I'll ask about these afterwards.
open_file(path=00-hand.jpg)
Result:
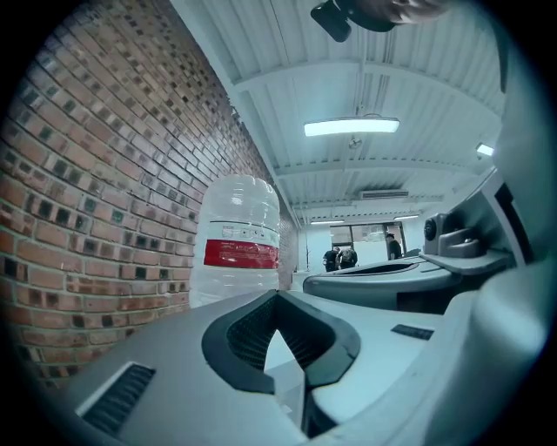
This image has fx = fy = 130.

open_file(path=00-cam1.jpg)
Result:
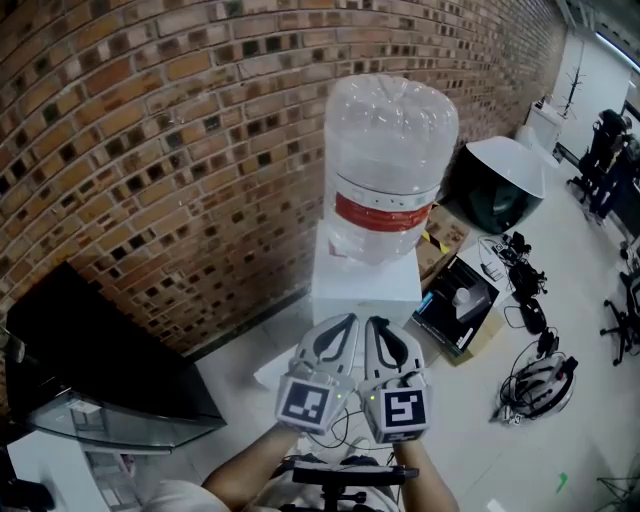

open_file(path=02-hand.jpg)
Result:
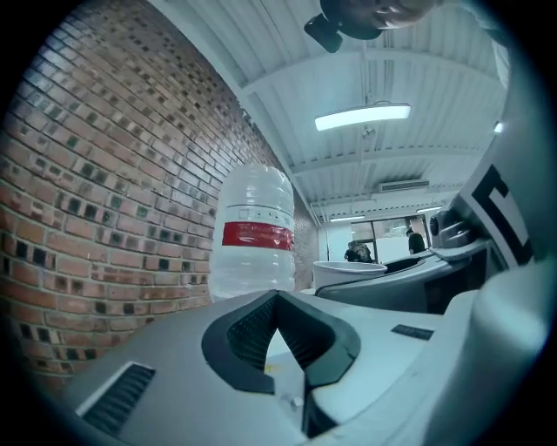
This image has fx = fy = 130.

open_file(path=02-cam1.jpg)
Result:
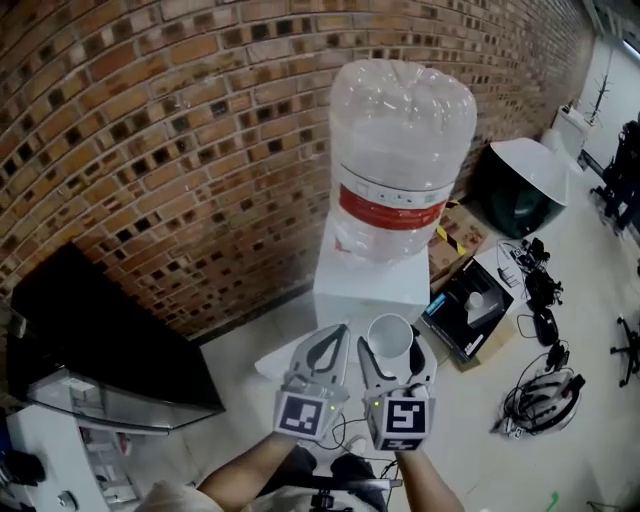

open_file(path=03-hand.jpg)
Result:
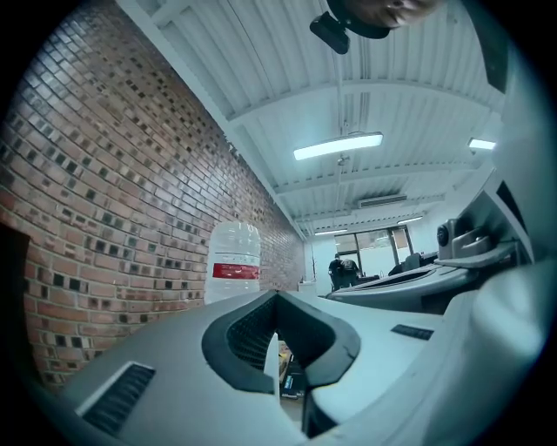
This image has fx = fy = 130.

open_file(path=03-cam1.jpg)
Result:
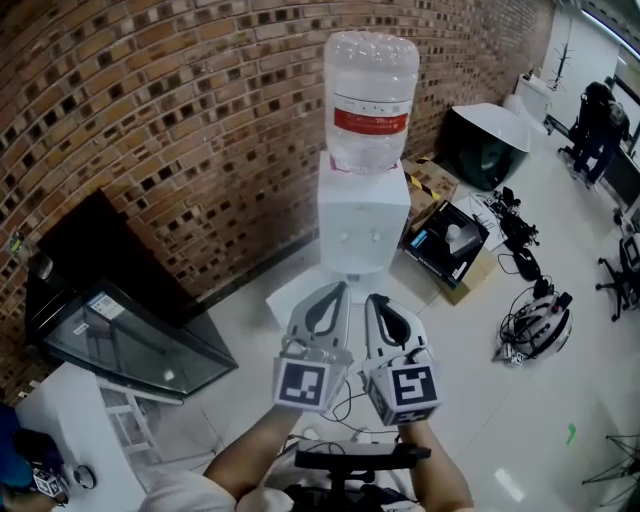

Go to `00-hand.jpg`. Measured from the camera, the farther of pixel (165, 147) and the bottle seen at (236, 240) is pixel (165, 147).
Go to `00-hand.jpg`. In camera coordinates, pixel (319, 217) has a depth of 455.1 cm.
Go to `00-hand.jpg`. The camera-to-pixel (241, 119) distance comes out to 116.3 cm.
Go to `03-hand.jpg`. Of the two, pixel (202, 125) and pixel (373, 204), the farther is pixel (373, 204).
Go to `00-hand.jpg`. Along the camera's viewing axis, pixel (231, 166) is 99.6 cm out.
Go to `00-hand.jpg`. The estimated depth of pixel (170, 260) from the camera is 46.9 cm.
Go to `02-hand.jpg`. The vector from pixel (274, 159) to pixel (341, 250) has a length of 381.7 cm.
